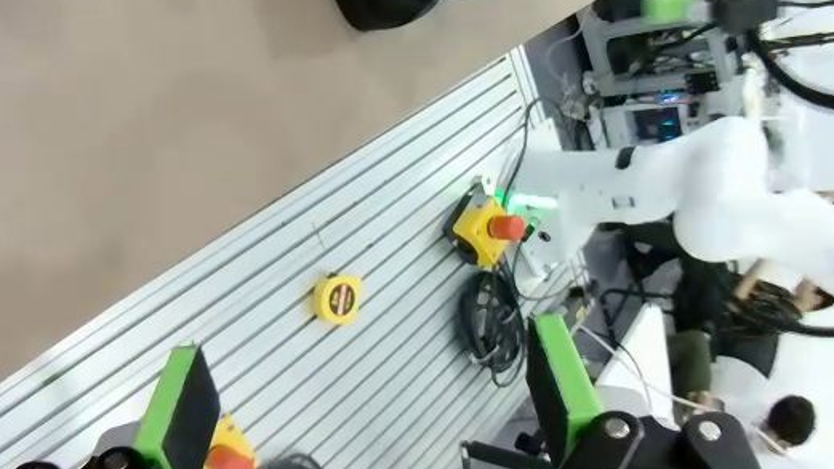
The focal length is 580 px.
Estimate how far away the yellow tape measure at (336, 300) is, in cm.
70.1
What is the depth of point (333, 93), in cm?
53.6
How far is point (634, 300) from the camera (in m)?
3.021
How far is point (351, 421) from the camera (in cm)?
72.7
